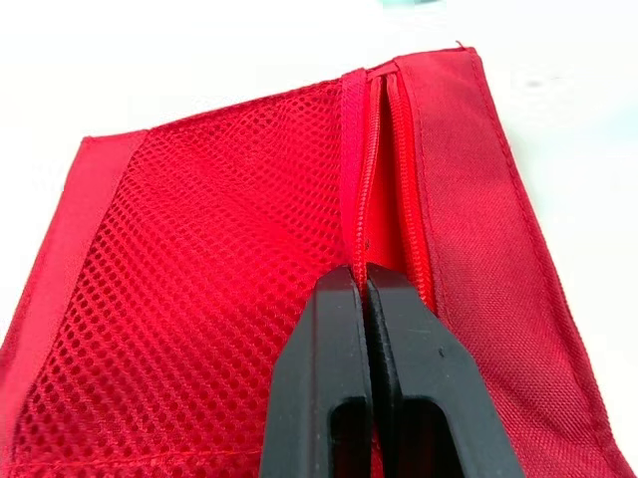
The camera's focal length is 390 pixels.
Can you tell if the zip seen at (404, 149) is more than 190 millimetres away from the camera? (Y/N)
N.
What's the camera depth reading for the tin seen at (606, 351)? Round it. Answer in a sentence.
I can't find the tin in this picture.
